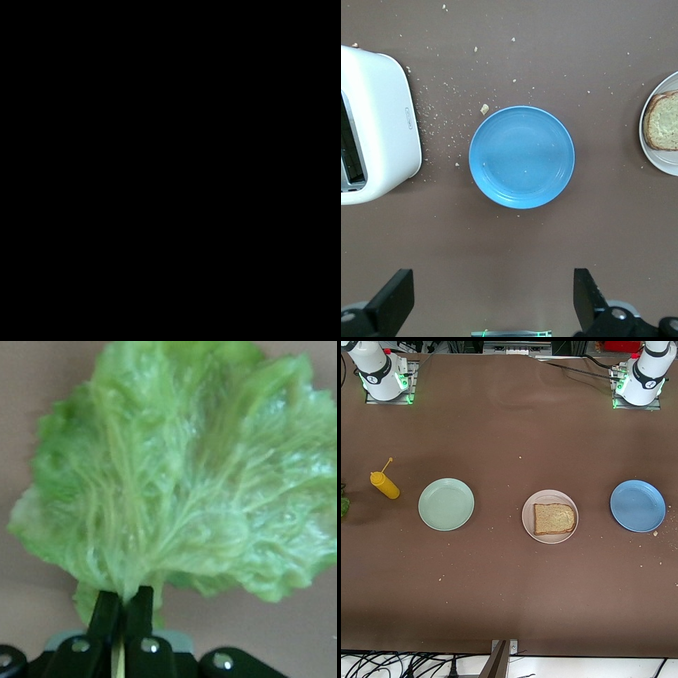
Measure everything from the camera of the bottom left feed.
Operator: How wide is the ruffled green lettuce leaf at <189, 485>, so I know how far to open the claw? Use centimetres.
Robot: 10.2
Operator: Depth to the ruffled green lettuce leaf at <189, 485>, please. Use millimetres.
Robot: 140
